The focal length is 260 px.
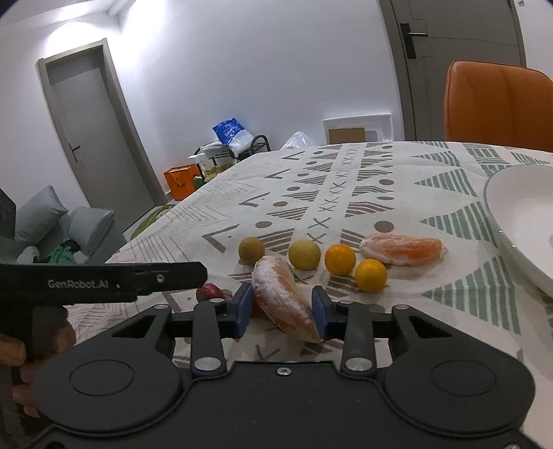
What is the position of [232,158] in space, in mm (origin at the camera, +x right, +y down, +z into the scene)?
(-404, -549, 1961)

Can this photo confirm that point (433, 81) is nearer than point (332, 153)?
No

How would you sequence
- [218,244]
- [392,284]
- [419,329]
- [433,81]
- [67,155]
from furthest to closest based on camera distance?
1. [67,155]
2. [433,81]
3. [218,244]
4. [392,284]
5. [419,329]

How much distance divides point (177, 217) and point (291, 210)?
0.195 meters

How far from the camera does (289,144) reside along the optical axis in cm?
162.6

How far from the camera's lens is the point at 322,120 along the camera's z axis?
63.90 inches

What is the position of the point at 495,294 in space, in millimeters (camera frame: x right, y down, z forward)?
(148, 47, 131)

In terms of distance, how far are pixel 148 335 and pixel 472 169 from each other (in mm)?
370

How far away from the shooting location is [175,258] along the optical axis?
0.281 metres

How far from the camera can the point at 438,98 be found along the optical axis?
1.185 metres

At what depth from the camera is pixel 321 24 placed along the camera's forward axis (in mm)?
1216

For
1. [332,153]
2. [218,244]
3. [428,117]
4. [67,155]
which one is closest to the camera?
[218,244]

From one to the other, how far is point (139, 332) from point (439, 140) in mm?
1711

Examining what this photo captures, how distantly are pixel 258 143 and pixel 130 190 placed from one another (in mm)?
1534

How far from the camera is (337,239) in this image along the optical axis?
0.232 m

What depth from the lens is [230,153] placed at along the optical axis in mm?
1922

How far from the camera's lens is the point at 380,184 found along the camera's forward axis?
29.8cm

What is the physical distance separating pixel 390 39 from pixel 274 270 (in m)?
1.602

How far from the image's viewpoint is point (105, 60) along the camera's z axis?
171.3cm

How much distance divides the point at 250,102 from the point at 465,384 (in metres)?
1.995

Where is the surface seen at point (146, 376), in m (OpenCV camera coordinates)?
(-0.032, 0.035, 0.046)

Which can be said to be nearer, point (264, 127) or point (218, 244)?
point (218, 244)
